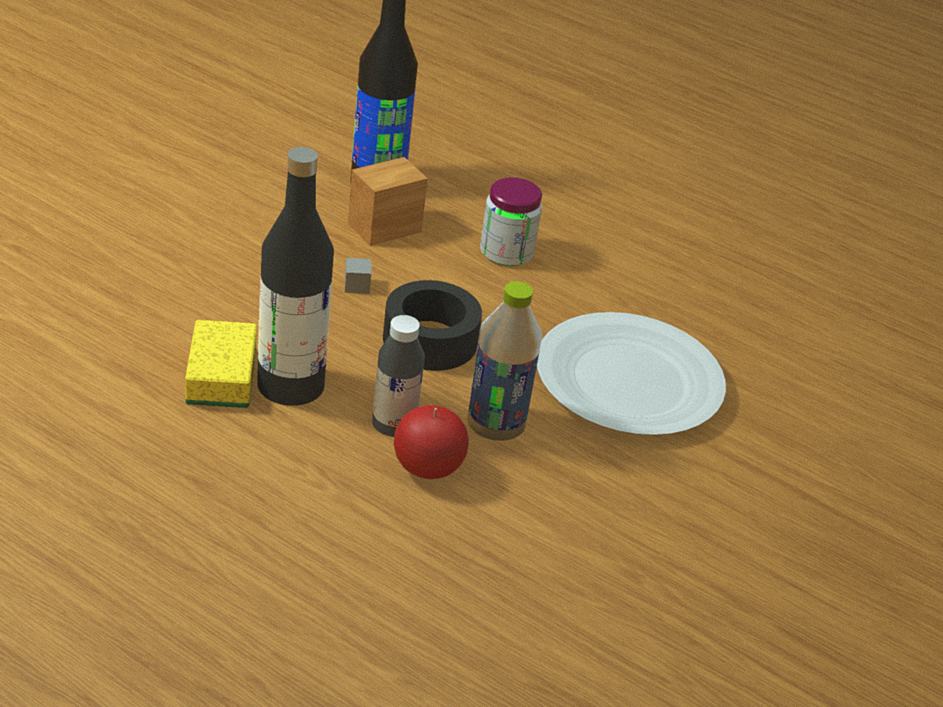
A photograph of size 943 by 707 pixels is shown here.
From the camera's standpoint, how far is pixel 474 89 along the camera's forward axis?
223.8 centimetres

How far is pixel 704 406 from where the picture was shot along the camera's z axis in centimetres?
167.3

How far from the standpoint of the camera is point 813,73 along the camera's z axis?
242.0 centimetres

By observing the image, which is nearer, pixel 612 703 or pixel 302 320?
pixel 612 703

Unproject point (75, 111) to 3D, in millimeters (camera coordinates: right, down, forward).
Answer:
(-559, -342, 2048)

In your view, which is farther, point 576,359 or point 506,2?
point 506,2

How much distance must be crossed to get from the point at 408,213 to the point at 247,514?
552mm

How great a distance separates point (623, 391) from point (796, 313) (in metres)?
0.311

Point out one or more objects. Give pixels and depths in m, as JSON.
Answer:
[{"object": "bottle", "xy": [398, 375], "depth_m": 1.536}]

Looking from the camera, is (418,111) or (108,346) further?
(418,111)

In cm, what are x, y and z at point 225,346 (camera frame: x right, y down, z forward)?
(-27.4, -0.7, 161.8)

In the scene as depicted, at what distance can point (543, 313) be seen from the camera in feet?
5.914

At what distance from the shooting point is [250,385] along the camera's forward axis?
1.595 metres

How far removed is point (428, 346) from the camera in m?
1.666

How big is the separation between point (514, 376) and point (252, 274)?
16.49 inches

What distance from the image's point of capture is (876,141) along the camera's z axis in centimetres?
225.8

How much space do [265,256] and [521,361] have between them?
0.291 meters

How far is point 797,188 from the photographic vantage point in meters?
2.115
